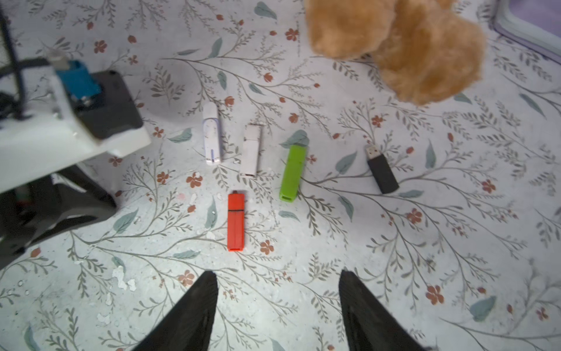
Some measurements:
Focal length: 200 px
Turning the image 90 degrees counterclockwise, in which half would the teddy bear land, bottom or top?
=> top
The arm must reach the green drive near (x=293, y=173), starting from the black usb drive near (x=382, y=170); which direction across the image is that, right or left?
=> left
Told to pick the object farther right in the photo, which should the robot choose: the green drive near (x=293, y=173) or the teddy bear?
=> the teddy bear
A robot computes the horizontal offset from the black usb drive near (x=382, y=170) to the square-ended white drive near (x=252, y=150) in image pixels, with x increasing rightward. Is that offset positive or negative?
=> negative
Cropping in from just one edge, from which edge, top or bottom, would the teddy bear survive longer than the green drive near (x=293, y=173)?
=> bottom
